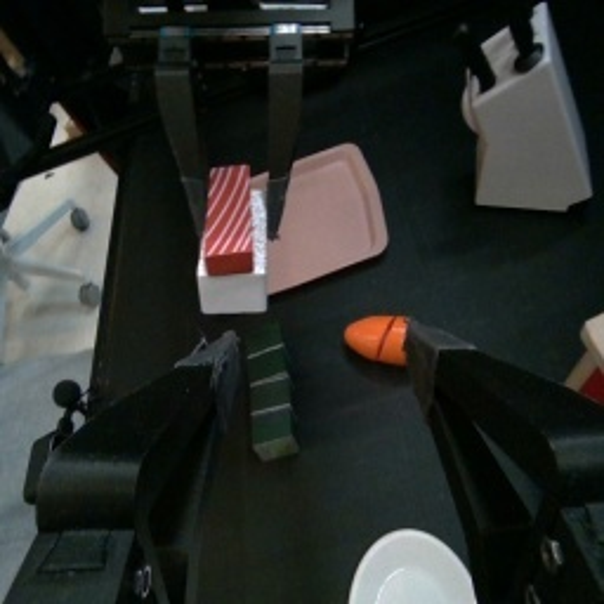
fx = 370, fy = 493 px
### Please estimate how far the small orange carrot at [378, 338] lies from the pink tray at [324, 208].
roughly 6.9 inches

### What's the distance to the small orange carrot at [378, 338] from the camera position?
The small orange carrot at [378, 338] sits about 13.7 inches away.

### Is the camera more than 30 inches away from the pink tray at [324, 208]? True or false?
False

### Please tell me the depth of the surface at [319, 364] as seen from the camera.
Looks like 15.1 inches.

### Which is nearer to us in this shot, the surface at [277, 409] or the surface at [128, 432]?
The surface at [128, 432], it seems.

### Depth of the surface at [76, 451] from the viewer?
Maybe 2.9 inches.

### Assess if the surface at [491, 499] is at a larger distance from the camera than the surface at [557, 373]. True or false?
False

